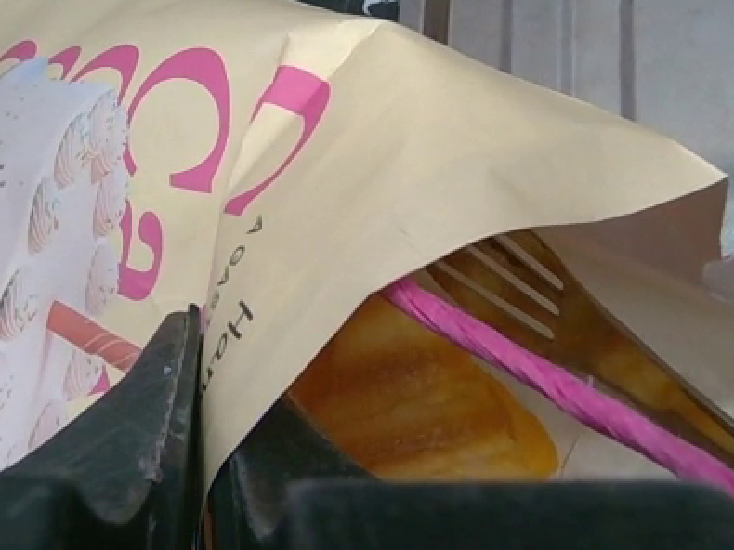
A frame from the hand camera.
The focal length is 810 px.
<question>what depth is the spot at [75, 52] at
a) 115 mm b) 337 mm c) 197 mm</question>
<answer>c</answer>
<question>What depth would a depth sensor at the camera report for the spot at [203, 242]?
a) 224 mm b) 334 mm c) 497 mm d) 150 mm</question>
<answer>d</answer>
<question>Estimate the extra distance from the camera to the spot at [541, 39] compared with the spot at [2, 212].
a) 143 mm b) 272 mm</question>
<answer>a</answer>
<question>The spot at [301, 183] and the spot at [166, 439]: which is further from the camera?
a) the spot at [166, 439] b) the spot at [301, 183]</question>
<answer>b</answer>
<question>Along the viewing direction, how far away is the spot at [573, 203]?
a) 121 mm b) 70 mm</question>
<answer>a</answer>
